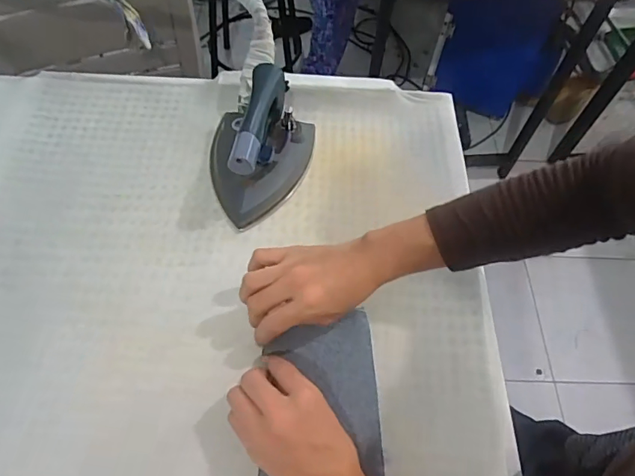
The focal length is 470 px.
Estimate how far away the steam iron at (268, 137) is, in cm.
60.7
